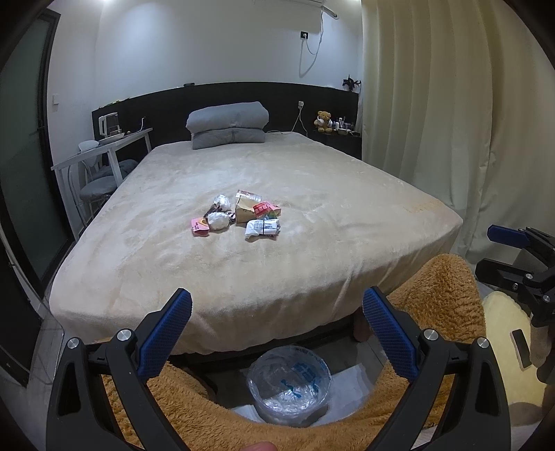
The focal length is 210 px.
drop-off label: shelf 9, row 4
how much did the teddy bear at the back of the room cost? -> i can't tell the price of the teddy bear from a photo.
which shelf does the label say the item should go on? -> the label says it should go on shelf 9.
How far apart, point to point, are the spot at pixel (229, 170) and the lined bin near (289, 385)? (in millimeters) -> About 949 mm.
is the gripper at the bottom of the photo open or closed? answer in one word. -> open
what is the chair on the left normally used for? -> it's normally used for sitting on.
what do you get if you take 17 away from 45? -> it's 28
